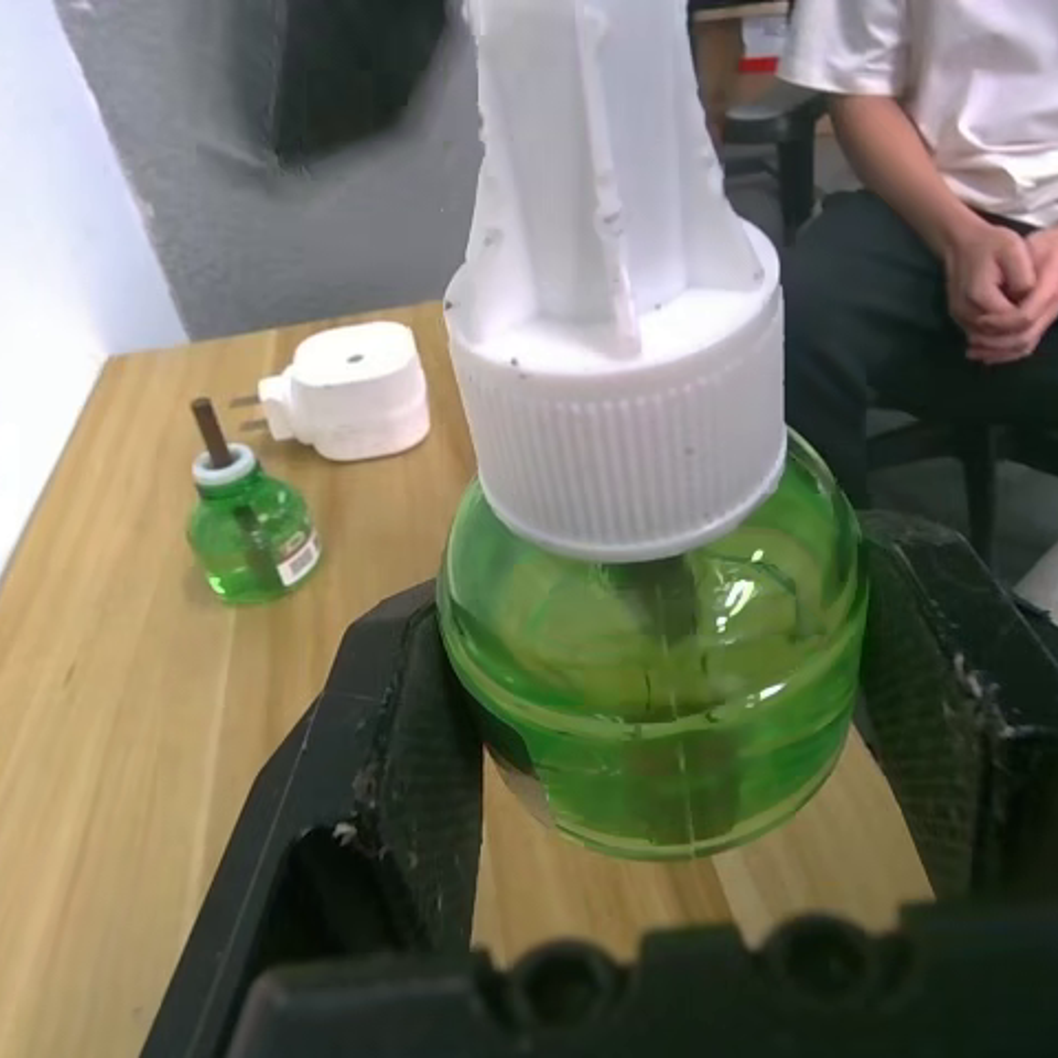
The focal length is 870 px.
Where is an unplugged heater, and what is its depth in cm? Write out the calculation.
Location: (351, 393)
Endpoints: (262, 408), (427, 380)
Size in the image = √((427 − 262)² + (408 − 380)²) = 167 px
Real size ≈ 7.7 cm
Distance from the camera = focal length × real size / size in the image = 870 × 7.7 / 167 = 40.1 cm
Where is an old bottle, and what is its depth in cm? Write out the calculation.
Location: (252, 523)
Endpoints: (191, 546), (266, 473)
Size in the image = √((266 − 191)² + (546 − 473)²) = 105 px
Real size ≈ 3.7 cm
Distance from the camera = focal length × real size / size in the image = 870 × 3.7 / 105 = 30.7 cm
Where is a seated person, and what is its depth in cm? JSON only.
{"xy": [1026, 197], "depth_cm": 85.2}
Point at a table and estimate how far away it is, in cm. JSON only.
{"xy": [56, 750], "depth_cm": 27.9}
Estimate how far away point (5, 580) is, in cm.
35.8
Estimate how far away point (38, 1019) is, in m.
0.211
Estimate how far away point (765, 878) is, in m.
0.223
